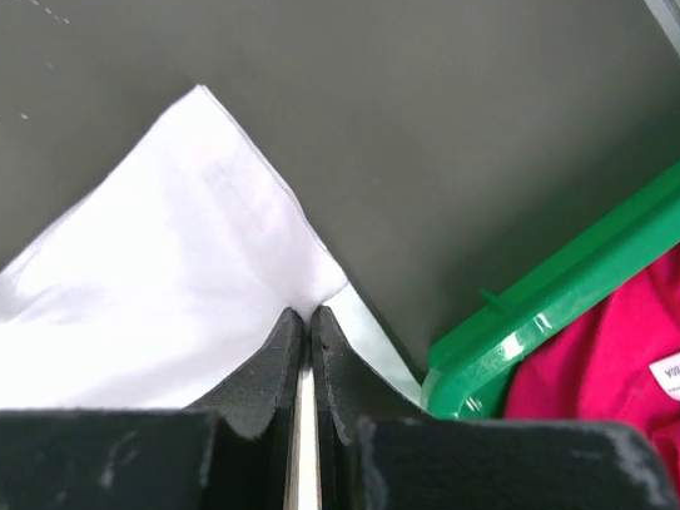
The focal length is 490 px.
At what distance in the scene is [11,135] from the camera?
19.5cm

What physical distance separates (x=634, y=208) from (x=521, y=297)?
59 mm

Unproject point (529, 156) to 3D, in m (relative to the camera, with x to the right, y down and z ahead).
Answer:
(0.083, -0.044, 0.218)

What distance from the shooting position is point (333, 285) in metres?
0.212

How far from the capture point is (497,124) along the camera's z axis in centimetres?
21.5

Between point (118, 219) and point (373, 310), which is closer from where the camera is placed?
point (118, 219)

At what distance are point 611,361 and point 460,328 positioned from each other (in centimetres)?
6.6

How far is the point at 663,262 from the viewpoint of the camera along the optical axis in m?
0.208

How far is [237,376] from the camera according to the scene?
0.091m

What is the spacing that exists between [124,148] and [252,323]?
91mm

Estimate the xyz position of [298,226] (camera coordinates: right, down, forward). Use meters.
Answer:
(-0.017, -0.012, 0.206)

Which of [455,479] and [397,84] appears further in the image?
[397,84]

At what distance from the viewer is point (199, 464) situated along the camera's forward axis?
0.031 metres

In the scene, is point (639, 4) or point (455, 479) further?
point (639, 4)

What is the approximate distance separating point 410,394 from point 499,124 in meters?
0.126

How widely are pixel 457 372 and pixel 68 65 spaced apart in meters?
0.192

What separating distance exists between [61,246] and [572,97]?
0.228 m

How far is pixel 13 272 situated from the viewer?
0.656 ft

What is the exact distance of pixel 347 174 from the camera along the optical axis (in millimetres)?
211

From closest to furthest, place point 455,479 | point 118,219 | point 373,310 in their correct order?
point 455,479 < point 118,219 < point 373,310

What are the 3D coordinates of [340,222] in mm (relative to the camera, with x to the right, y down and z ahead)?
(0, -14, 213)

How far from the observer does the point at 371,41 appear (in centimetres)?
20.5

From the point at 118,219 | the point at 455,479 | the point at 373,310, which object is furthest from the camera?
the point at 373,310
